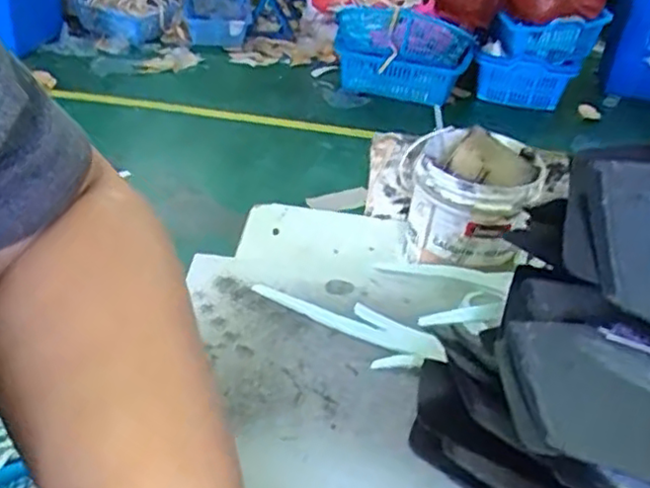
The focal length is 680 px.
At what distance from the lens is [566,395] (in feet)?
0.976

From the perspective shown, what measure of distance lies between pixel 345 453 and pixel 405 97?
7.989 feet

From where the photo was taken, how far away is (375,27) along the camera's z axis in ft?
8.398

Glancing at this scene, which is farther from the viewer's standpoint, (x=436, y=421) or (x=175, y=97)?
(x=175, y=97)

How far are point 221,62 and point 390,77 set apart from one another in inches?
28.20

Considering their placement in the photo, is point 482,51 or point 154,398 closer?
point 154,398

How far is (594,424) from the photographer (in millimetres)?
286

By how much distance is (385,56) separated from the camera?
257.1 centimetres

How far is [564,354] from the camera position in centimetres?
30.6

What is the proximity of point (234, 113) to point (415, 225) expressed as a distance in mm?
1941

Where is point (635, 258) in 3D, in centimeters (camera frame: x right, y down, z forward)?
(13.0, 0.6, 28.4)

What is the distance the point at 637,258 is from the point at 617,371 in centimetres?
5.2

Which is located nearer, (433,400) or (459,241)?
(433,400)

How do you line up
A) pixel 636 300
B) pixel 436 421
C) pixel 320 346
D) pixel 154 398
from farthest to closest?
pixel 320 346
pixel 436 421
pixel 636 300
pixel 154 398

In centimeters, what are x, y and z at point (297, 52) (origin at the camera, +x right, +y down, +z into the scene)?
(-11.5, -80.8, 286.1)

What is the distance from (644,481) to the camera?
0.873 feet

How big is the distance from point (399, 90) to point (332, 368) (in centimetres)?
239.7

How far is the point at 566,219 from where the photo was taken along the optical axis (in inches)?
11.94

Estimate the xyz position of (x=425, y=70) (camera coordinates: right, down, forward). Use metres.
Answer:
(0.366, -0.633, 2.471)

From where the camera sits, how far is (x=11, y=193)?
255 millimetres

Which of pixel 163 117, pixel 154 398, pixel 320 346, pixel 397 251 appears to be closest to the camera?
pixel 154 398

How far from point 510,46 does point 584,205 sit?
2.405m

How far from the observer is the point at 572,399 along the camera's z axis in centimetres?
29.6
